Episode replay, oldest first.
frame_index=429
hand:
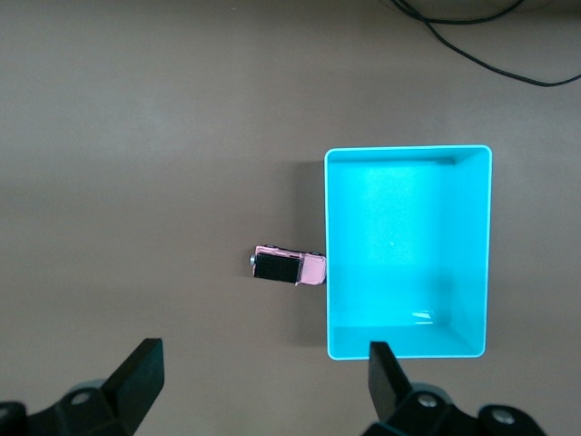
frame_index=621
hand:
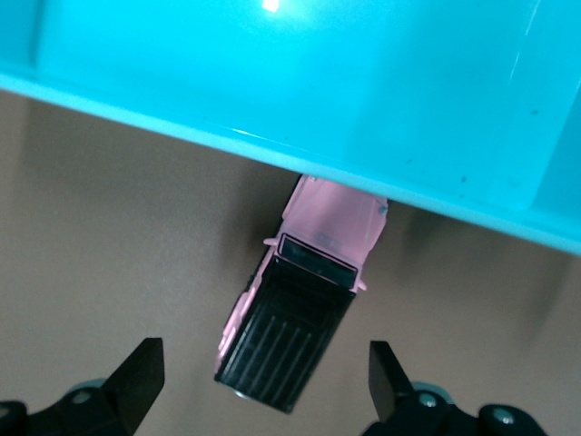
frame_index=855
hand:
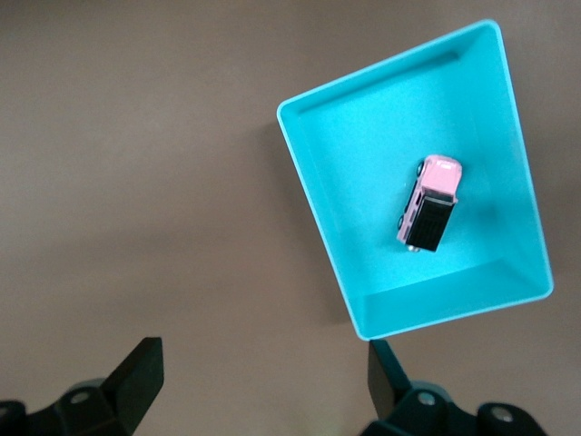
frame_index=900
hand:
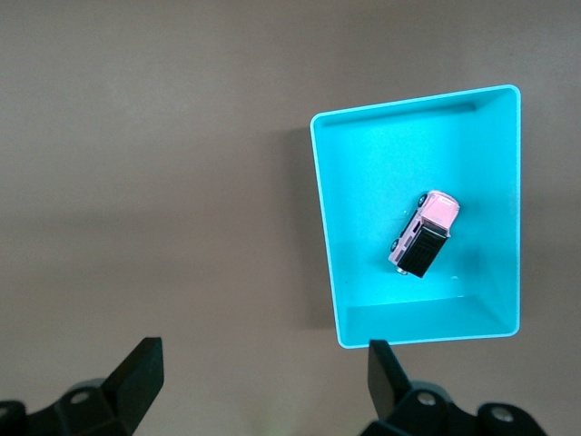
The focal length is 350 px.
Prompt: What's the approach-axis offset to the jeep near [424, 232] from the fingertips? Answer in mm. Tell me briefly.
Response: That'd be 325 mm.

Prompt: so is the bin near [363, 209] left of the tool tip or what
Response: Nope.

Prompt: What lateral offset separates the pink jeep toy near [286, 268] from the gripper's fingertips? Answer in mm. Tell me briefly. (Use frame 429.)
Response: Maybe 4 mm to the right.

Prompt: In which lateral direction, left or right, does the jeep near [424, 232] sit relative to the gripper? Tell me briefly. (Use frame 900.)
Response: The answer is right.

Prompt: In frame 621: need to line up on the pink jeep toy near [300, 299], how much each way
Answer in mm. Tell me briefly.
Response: 14 mm to the right and 21 mm up, roughly.

